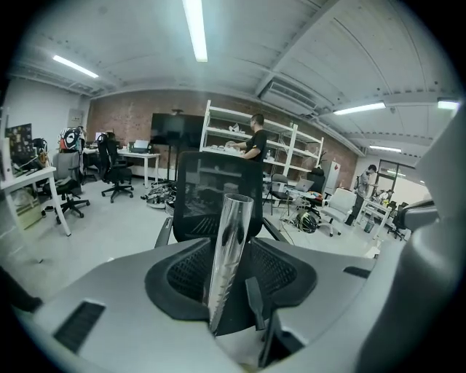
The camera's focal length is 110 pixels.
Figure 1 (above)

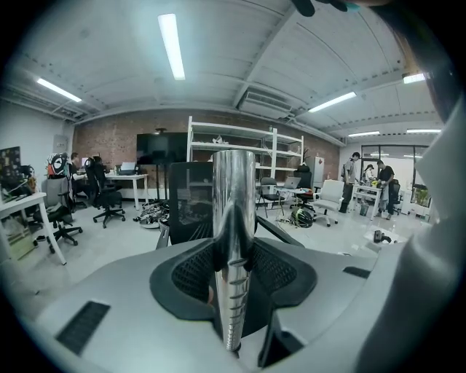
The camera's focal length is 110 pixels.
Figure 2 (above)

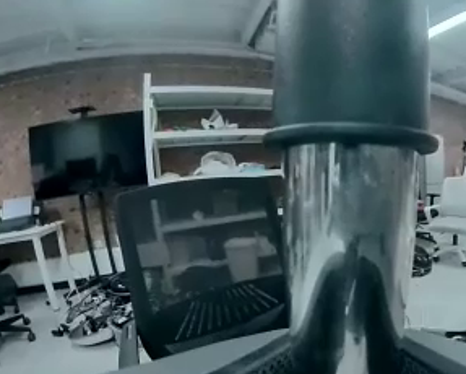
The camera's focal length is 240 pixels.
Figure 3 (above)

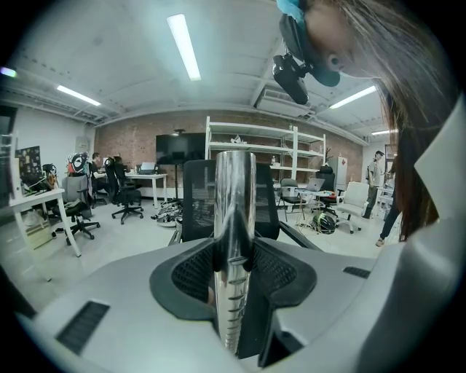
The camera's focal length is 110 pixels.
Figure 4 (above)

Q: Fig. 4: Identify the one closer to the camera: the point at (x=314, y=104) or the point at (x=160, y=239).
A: point at (x=160, y=239)
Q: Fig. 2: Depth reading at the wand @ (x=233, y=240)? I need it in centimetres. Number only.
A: 9
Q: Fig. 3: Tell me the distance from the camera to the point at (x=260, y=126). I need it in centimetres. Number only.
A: 346
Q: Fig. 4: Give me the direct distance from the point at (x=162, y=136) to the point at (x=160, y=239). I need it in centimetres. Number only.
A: 243
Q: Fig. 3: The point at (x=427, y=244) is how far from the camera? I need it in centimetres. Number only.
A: 231
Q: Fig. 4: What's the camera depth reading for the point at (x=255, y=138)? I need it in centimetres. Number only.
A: 304
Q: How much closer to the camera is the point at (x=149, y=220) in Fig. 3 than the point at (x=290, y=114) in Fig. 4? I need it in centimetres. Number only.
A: 204
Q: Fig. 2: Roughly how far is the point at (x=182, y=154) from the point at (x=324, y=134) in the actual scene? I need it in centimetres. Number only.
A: 547
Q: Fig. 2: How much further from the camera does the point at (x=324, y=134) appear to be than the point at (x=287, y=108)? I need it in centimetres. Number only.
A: 107
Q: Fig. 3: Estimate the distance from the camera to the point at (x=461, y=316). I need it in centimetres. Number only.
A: 102
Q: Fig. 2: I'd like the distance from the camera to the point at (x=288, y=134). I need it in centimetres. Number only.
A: 362
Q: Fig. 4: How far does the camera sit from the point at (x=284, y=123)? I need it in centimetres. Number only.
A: 308
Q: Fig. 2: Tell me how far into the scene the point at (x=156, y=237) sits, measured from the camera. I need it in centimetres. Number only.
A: 138
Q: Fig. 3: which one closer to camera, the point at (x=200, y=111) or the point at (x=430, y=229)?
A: point at (x=430, y=229)
